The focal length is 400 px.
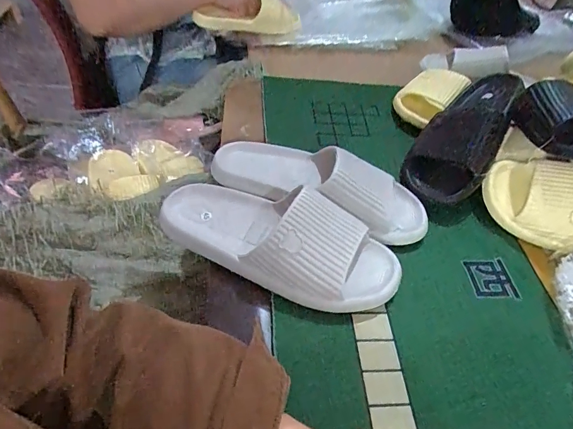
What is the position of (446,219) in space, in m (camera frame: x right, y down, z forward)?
(0.211, 0.006, 0.526)

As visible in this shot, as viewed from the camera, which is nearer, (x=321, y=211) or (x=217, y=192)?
(x=321, y=211)

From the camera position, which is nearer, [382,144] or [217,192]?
[217,192]

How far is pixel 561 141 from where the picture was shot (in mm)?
504

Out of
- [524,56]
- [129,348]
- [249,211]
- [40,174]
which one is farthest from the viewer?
[524,56]

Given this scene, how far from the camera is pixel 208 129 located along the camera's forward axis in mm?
887

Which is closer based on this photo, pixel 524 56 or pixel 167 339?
pixel 167 339

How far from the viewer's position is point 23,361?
0.792ft

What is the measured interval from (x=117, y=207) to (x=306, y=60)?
54.2 cm

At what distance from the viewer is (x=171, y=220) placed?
0.470 m

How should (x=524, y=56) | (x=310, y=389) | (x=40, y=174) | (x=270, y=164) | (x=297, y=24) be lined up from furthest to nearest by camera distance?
(x=524, y=56), (x=297, y=24), (x=40, y=174), (x=270, y=164), (x=310, y=389)

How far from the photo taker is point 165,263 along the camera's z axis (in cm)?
57.8

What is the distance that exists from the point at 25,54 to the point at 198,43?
60.38 inches

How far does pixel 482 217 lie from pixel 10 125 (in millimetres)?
934

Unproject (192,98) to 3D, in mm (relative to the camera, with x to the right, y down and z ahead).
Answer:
(-209, -259, 885)

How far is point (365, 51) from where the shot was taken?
3.031ft

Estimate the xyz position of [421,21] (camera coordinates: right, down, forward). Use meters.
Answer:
(0.362, -0.517, 1.065)

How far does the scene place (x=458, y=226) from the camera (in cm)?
52.5

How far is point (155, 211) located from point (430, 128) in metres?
0.430

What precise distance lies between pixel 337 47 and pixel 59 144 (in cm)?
63.5

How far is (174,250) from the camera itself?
594 mm

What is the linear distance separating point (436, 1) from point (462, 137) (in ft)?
2.433

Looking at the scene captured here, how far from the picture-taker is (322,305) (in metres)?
0.414
